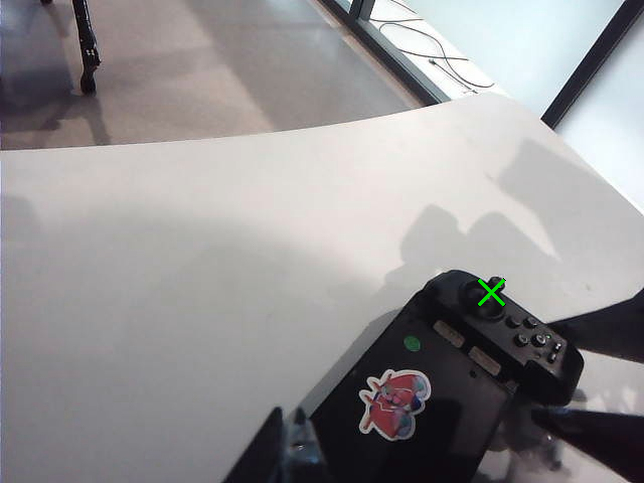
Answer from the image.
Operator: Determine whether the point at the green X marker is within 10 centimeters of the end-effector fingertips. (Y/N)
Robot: N
